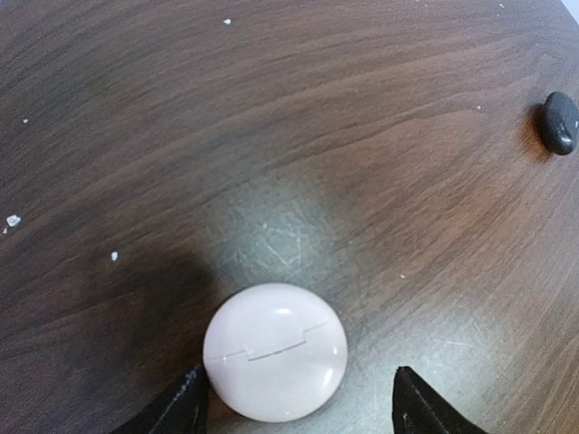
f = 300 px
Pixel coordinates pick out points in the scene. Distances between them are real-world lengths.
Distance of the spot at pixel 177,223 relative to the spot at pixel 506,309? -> 17.1 centimeters.
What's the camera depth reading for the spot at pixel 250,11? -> 13.3 centimeters.
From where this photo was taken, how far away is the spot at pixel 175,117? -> 11.5 centimeters.
